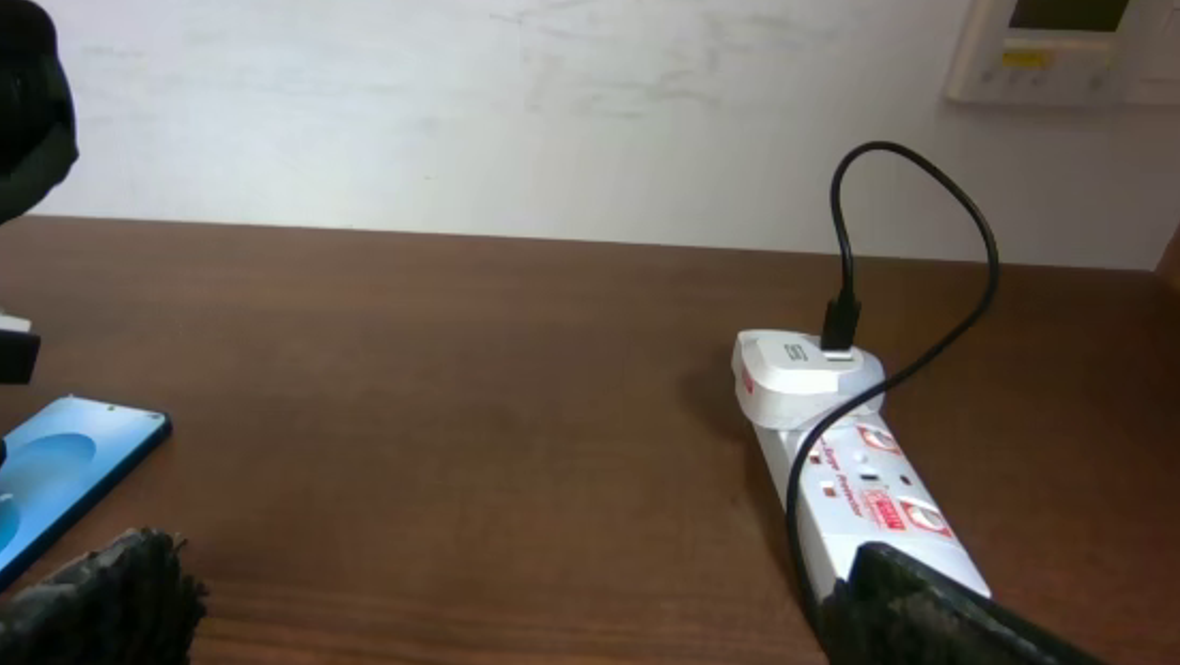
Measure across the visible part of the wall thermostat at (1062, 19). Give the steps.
Actual size: about 14.0 cm
Opposite edges: (969, 19), (1163, 19)
Apparent size = 1163 - 969 = 194 px
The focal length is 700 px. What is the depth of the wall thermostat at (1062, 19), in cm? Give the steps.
Depth = focal length * actual size / apparent size = 700 * 14.0 / 194 = 50.5 cm
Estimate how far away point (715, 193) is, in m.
0.60
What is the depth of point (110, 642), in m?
0.08
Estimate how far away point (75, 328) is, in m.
0.46
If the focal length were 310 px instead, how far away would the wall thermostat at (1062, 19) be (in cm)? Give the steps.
Depth = focal length * actual size / apparent size = 310 * 14.0 / 194 = 22.4 cm
